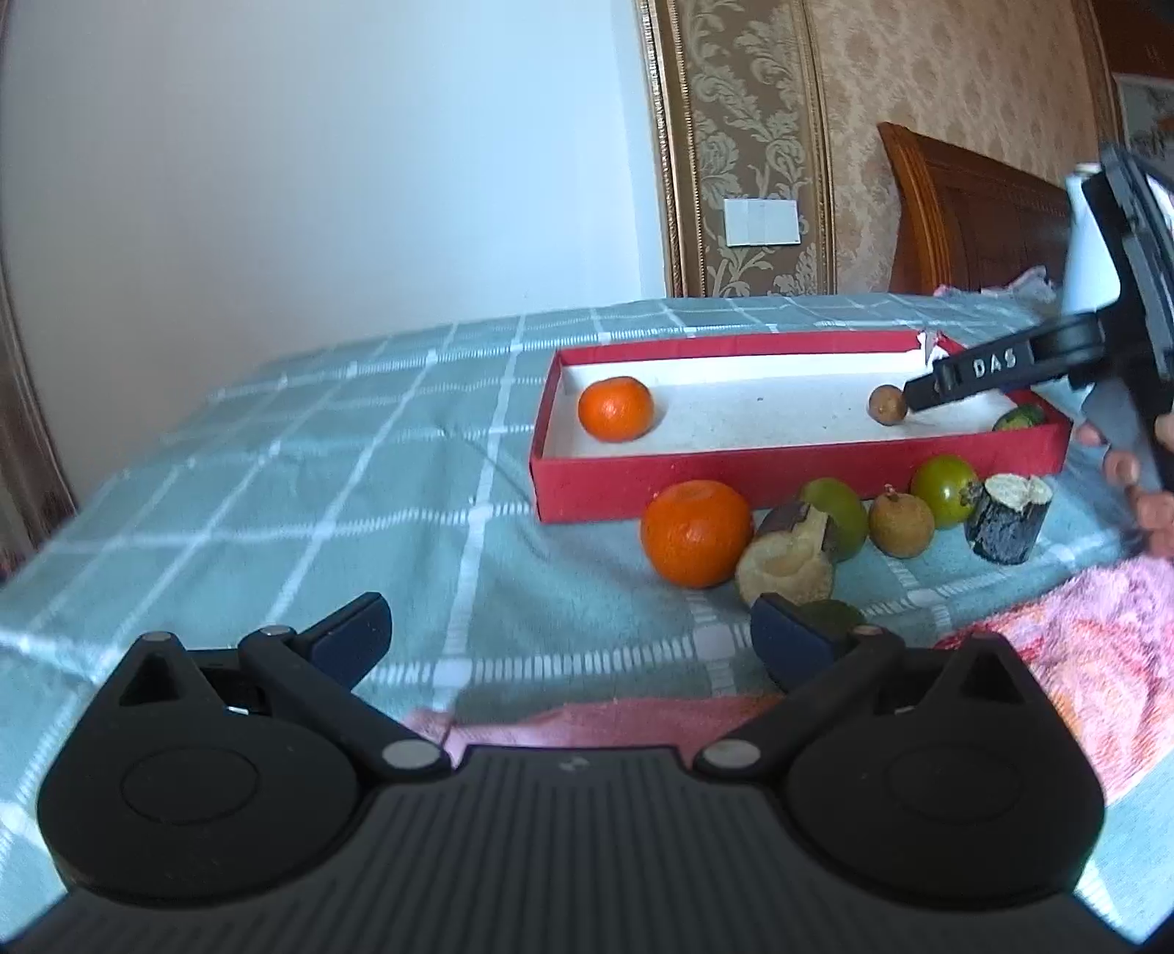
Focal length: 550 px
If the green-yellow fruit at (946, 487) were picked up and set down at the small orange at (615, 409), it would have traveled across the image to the left.
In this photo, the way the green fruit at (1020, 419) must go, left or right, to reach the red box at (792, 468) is left.
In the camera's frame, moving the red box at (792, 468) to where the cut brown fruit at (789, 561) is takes 2.6 cm left, 3.0 cm down and 6.1 cm back.
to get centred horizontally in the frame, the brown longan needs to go left.
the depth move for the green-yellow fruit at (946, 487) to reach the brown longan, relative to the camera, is farther
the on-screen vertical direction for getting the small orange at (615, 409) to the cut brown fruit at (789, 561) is down
